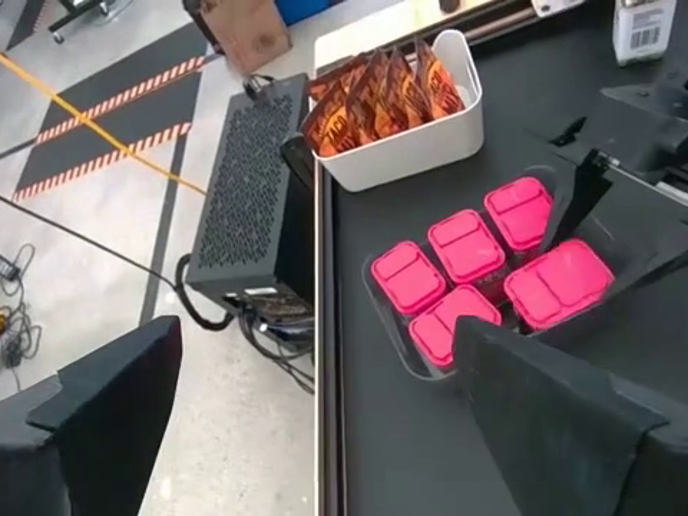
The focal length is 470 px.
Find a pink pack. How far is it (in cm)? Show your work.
Position in the image: (561, 284)
Opposite edges: (517, 309), (601, 260)
Size in the image = √((601 - 517)² + (309 - 260)²) = 97 px
Real size ≈ 7.1 cm
Depth = focal length × real size / size in the image = 470 × 7.1 / 97 = 34.4 cm
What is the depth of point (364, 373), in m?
0.48
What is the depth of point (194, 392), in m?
1.61
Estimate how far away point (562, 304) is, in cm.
34.6
